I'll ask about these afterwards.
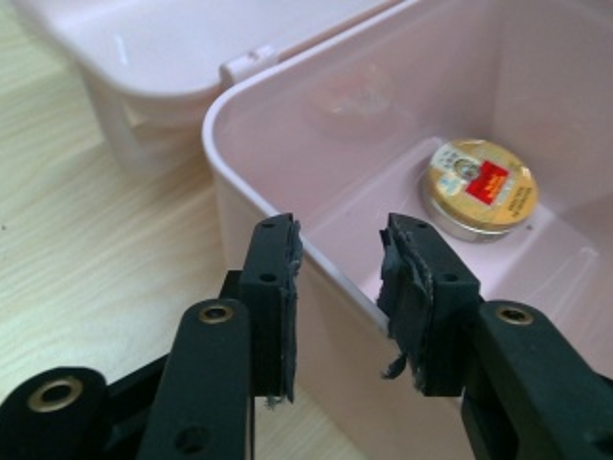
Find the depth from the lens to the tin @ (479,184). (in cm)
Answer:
about 26 centimeters
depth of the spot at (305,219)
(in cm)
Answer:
about 25 centimeters
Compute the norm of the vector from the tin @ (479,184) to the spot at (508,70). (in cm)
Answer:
about 7 centimeters
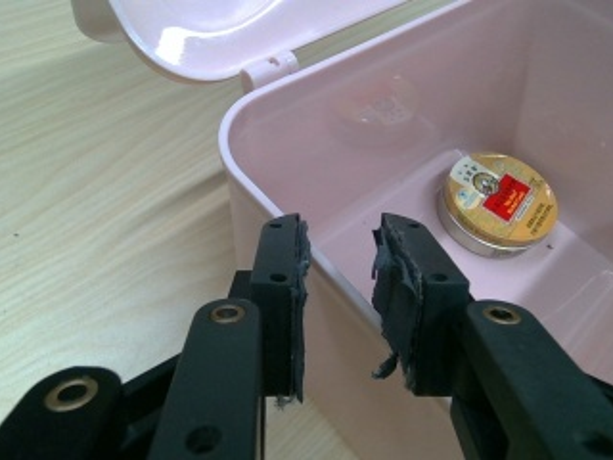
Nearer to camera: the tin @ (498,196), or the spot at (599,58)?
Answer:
the spot at (599,58)
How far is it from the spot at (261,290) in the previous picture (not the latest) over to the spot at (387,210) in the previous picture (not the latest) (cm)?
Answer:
about 21 centimeters
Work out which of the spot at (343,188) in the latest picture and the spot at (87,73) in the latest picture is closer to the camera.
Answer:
the spot at (343,188) in the latest picture
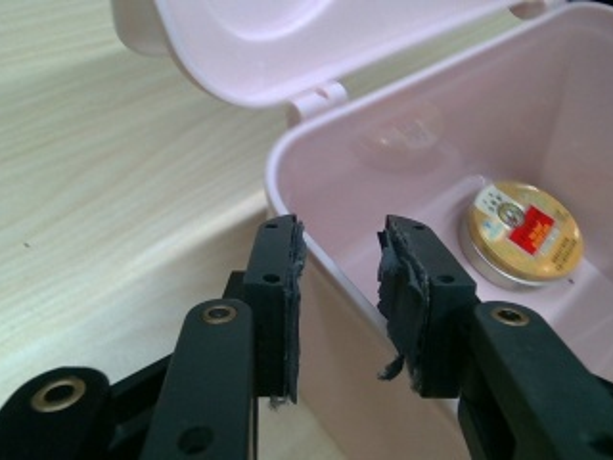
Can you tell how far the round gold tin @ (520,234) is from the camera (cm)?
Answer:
about 25 centimeters
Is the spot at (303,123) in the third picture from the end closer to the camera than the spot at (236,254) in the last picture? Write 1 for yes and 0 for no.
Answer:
1
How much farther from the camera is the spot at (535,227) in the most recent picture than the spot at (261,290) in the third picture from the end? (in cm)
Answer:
18 centimeters
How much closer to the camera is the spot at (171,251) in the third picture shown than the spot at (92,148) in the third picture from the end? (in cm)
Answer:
4 centimeters
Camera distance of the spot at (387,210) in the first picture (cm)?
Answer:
about 27 centimeters
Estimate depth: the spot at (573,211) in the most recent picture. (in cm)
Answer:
about 27 centimeters
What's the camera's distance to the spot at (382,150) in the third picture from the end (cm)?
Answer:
about 27 centimeters
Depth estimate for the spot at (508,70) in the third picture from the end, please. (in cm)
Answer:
about 25 centimeters
